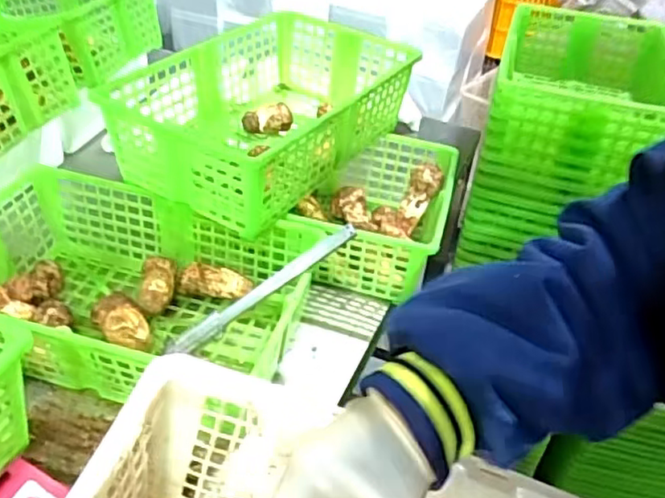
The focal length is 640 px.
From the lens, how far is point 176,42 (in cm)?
176.4

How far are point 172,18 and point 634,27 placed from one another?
1188 mm

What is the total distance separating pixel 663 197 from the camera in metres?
0.34

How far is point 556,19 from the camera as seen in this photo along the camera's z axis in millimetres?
921

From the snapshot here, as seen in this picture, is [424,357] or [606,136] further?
[606,136]

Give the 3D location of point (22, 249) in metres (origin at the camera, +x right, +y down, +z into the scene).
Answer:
(-0.335, 0.000, 0.693)

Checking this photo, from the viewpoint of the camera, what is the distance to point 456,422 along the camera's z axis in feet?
1.11

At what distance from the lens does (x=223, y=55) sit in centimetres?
74.9

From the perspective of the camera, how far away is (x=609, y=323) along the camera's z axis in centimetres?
33.5

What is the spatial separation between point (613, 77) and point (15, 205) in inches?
32.49

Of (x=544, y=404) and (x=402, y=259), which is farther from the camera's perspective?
(x=402, y=259)

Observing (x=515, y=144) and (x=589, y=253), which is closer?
(x=589, y=253)

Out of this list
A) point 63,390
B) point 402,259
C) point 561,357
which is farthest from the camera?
point 402,259

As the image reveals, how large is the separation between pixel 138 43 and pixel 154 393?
0.65m

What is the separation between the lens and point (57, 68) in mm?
754

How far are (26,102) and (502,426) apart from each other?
0.62m

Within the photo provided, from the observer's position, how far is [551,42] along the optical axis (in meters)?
0.94

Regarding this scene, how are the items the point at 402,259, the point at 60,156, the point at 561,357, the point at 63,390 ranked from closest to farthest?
the point at 561,357, the point at 63,390, the point at 402,259, the point at 60,156

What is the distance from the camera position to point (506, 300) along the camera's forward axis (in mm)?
345

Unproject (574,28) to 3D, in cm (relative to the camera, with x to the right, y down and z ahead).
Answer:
(34.6, -31.5, 92.2)

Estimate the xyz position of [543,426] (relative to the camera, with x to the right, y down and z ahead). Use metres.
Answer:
(0.114, 0.096, 0.347)

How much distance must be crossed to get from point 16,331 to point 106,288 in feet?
1.02

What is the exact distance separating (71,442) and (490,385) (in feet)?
1.33
